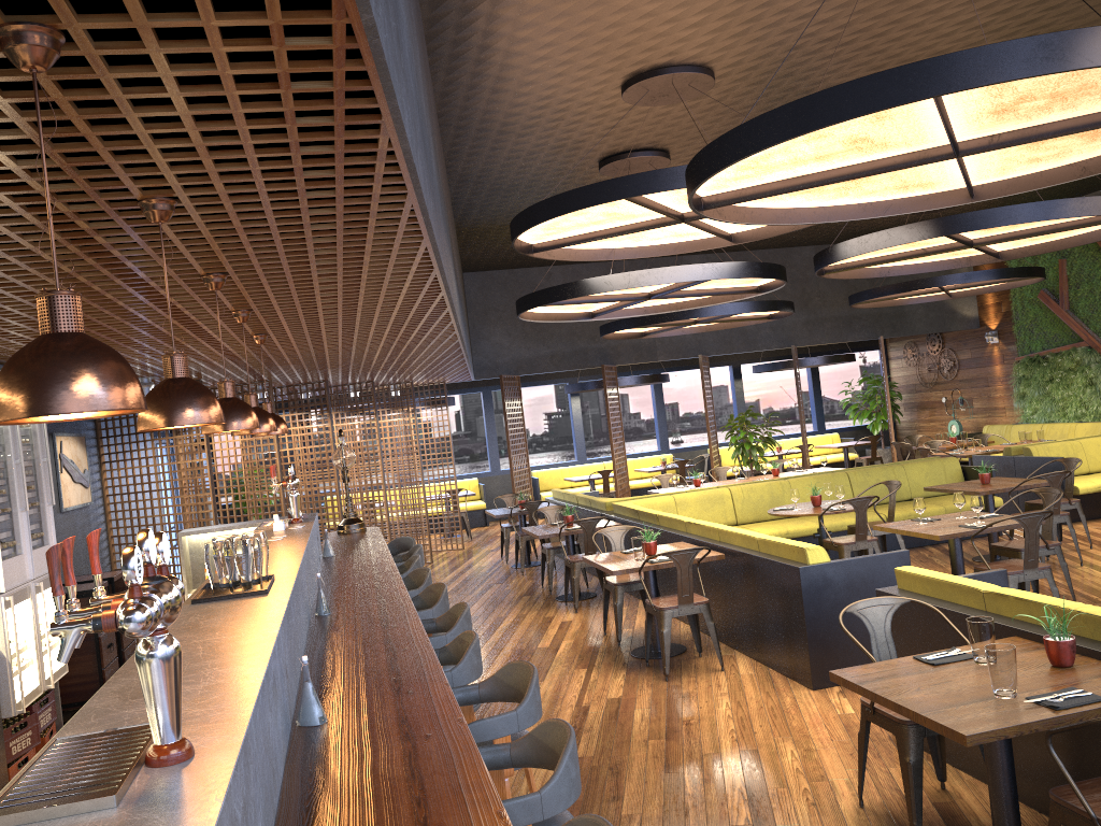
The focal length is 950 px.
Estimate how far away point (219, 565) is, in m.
3.56
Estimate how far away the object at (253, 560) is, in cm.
387.1
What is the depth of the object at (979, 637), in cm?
381.7
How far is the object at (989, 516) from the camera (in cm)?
757.2
